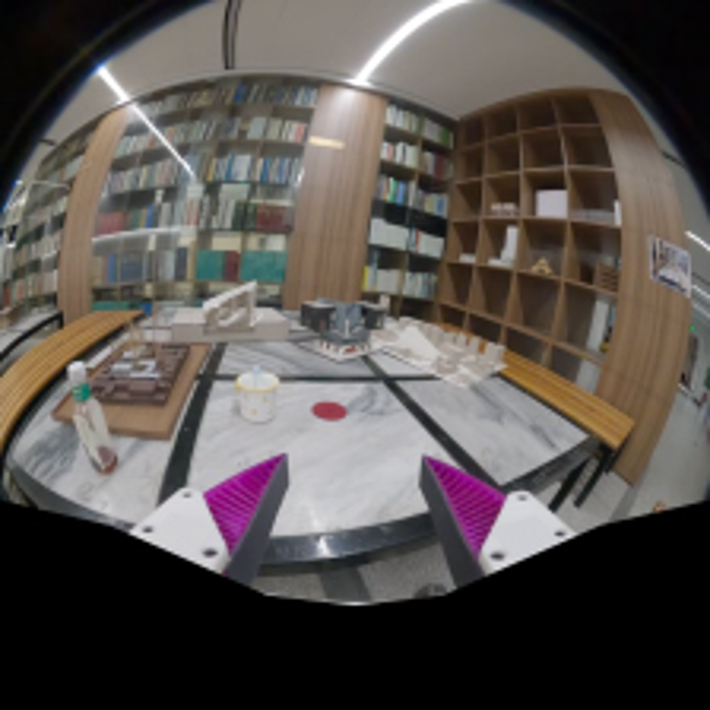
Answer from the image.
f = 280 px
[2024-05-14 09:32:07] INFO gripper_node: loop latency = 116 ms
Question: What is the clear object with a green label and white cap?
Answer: Bottle

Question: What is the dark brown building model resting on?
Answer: The dark brown building model is resting on a flat brown board.

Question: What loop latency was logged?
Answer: The logged loop latency was 116 ms.

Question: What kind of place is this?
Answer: It looks like a library or study room lined with bookshelves.

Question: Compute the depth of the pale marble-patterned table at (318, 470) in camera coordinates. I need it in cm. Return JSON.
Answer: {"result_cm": 48.4}

